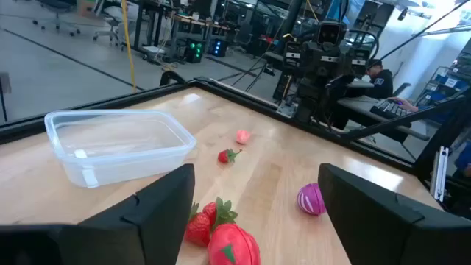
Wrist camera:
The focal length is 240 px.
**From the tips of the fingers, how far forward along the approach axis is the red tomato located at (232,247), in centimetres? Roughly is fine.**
7

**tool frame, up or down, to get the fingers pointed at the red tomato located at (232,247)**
down

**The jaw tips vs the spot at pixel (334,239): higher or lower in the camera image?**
higher

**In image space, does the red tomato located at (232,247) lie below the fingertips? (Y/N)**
Y

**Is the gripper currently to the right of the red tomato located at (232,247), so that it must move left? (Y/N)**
Y

